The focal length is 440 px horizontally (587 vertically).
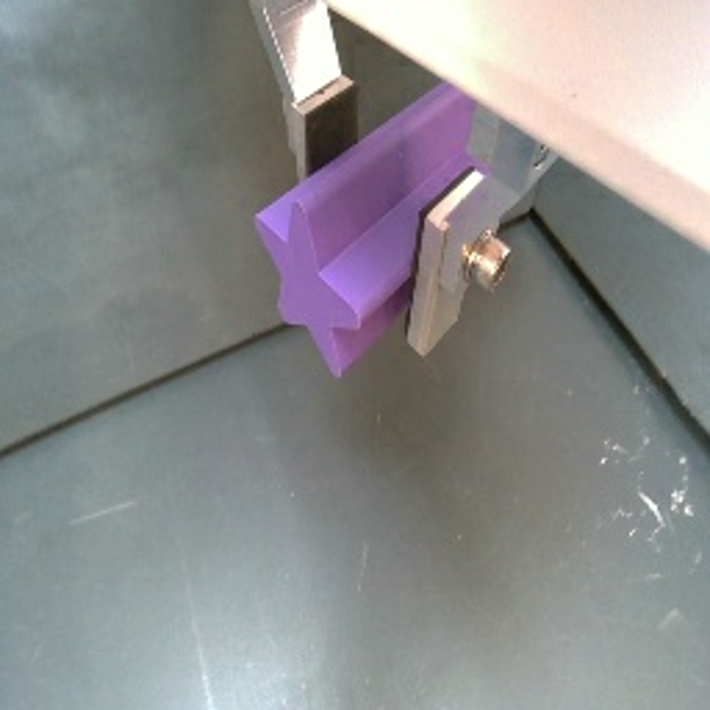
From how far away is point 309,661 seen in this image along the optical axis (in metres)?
0.178

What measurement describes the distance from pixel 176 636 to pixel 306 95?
168 mm

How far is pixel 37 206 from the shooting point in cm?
20.0

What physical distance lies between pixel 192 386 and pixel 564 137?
0.208 meters

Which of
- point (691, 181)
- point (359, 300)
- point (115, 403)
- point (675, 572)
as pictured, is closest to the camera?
point (691, 181)

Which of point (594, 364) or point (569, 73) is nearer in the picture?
point (569, 73)

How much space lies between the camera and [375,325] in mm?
139

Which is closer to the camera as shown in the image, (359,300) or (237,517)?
(359,300)

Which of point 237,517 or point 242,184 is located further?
point 242,184

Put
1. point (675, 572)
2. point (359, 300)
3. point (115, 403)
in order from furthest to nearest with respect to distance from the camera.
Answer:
point (115, 403), point (675, 572), point (359, 300)

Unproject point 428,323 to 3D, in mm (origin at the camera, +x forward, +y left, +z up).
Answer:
(124, -23, 8)

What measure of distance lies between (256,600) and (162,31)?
201 millimetres

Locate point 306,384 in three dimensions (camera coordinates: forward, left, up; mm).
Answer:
(236, 22, -11)

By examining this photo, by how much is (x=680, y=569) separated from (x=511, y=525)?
0.245 ft

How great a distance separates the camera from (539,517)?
0.668 ft

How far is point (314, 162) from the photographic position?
0.143 metres

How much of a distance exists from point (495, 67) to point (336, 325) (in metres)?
0.068

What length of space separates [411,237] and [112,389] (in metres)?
0.174

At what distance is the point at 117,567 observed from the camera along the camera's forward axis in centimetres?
19.4

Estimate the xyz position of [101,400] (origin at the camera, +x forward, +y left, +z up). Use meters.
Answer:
(0.223, 0.127, -0.017)

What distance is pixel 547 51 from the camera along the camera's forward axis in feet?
0.216

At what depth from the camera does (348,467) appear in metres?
0.215

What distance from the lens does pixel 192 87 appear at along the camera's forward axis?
211 mm
